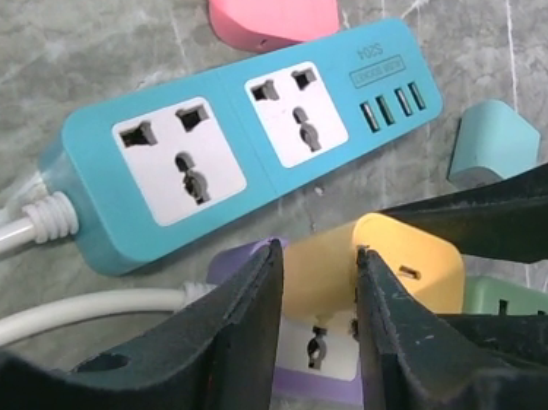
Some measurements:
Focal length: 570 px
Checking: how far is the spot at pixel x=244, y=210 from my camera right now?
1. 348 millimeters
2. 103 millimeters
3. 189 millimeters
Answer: 3.
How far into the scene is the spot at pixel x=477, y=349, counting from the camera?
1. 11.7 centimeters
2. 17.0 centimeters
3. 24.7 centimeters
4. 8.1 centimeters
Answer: 4.
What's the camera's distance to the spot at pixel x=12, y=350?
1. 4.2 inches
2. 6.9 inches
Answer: 2.
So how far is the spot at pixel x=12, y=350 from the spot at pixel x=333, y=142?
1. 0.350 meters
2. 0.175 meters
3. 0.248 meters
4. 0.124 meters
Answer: 4.
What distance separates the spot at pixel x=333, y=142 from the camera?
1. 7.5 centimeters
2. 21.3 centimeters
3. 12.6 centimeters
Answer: 2.
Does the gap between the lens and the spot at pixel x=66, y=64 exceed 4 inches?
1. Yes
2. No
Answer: 1.
